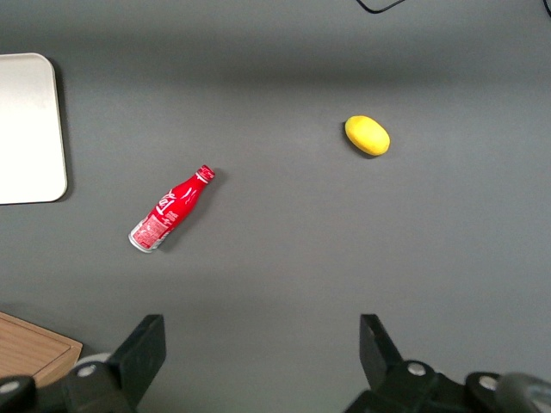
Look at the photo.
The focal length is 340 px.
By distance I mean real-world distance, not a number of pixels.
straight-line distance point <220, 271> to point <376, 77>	17 inches
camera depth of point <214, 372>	25 inches
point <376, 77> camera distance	22 inches
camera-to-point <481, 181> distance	23 inches
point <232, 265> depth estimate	24 inches
